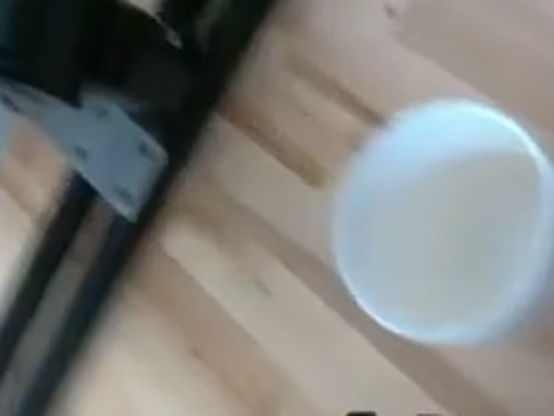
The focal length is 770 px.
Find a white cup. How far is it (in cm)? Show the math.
Location: (474, 224)
Edge pixels: (476, 342), (526, 132)
Span in pixels = sqrt((526 - 476)^2 + (342 - 132)^2) = 216 px
Physical span: about 7.3 cm
Depth = focal length * physical span / span in pixels = 770 * 7.3 / 216 = 26.0 cm
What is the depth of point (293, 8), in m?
0.440
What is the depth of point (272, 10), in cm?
44.9
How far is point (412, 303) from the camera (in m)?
0.282
